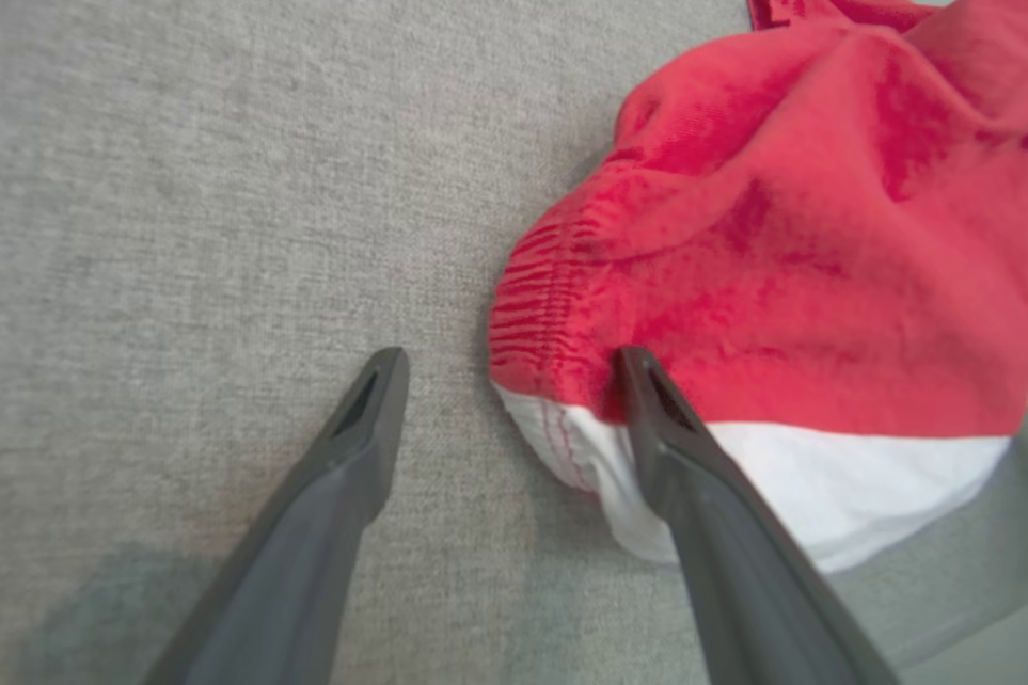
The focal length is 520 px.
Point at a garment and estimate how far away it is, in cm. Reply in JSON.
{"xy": [856, 238], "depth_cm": 10.1}
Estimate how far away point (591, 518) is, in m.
0.12
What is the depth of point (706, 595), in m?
0.07
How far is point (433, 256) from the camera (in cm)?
10.9
